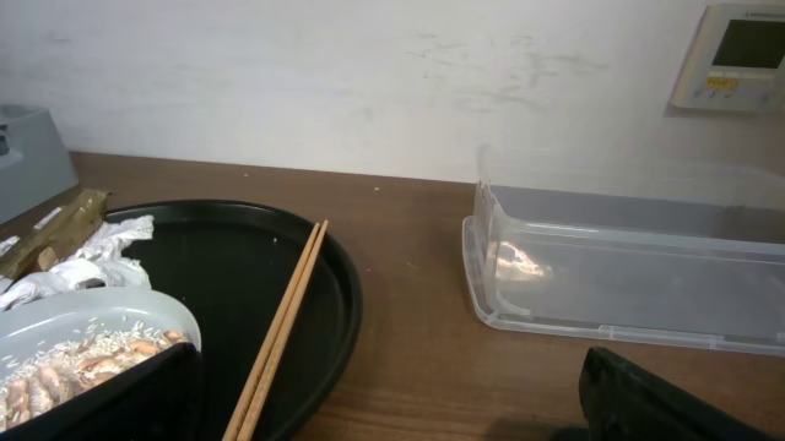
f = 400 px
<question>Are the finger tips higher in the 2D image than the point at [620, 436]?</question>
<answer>Yes.</answer>
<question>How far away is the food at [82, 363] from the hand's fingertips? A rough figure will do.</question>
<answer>290 mm.</answer>
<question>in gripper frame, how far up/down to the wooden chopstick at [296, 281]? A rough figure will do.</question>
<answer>129 mm down.</answer>
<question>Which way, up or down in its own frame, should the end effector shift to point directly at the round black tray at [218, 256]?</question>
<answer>Down.</answer>
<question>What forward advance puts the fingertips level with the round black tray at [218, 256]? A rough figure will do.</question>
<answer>289 mm.</answer>
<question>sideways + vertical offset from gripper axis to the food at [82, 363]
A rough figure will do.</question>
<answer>216 mm left; 136 mm down.</answer>
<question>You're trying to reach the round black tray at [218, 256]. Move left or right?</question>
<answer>Left.</answer>
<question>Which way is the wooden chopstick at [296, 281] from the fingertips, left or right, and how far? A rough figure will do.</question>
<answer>85 mm left.</answer>
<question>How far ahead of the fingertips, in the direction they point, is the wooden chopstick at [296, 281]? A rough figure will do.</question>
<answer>231 mm.</answer>
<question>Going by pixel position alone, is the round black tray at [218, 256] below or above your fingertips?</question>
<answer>Above.</answer>
